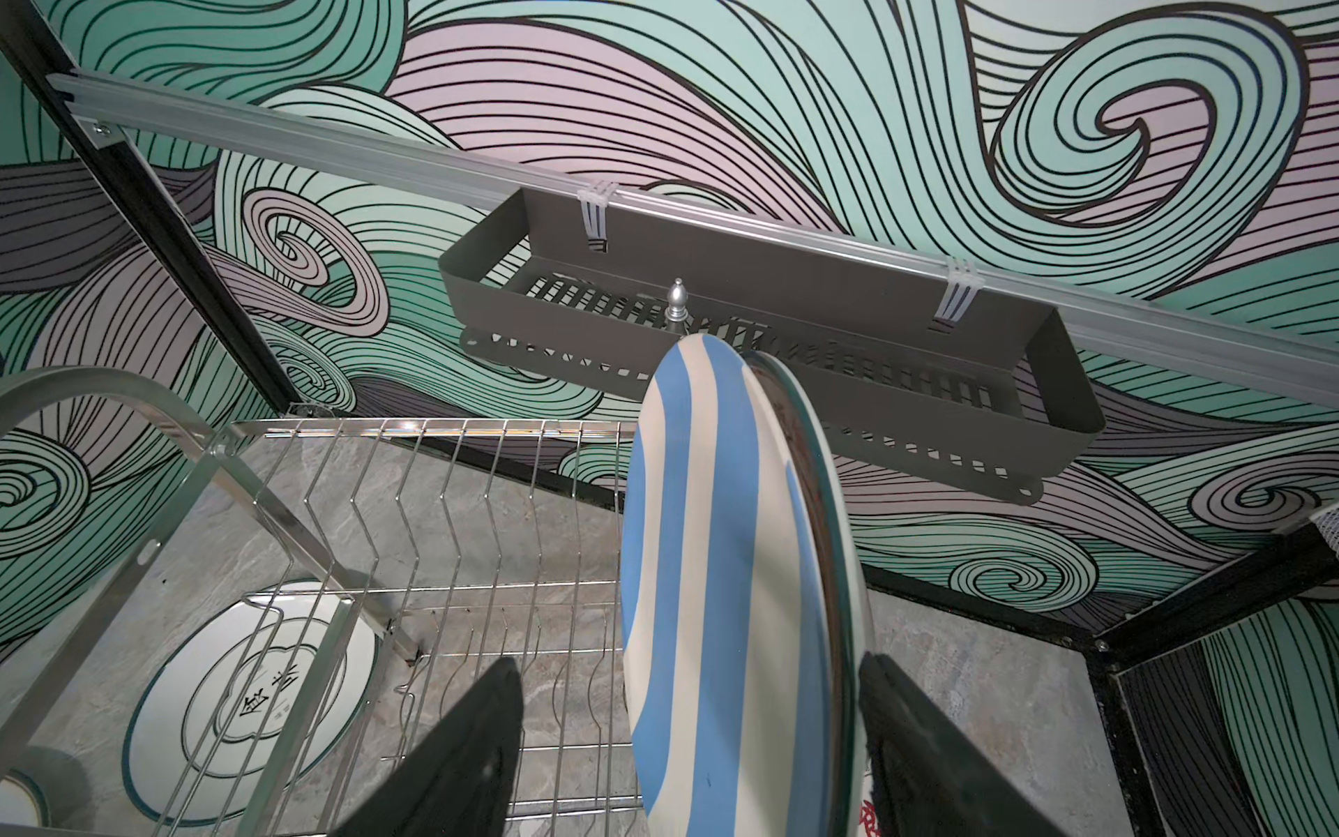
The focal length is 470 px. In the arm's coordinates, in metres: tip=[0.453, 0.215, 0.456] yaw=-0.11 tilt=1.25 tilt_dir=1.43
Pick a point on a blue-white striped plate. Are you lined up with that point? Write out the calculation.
Blue-white striped plate: pixel (750, 786)
Going straight down, the gripper lands at: (653, 792)
Gap right in the image ≈ 0.024 m
Gap up in the image ≈ -0.007 m
Image right, in the arm's axes = (cos(yaw), sin(yaw)) = (cos(-0.11), sin(-0.11)) = (0.994, -0.110)
Image up, in the arm's axes = (-sin(yaw), cos(yaw)) = (0.110, 0.994)
Move = gap right * image right + gap up * image up = 0.024 * (0.994, -0.110) + (-0.007) * (0.110, 0.994) = (0.023, -0.010) m
New position = tip + move = (0.453, 0.215) + (0.023, -0.010) = (0.476, 0.205) m
Length of the move = sqrt(0.023^2 + (-0.010)^2) = 0.025 m
Lined up (within 0.02 m)? 0.025 >= 0.02, so no
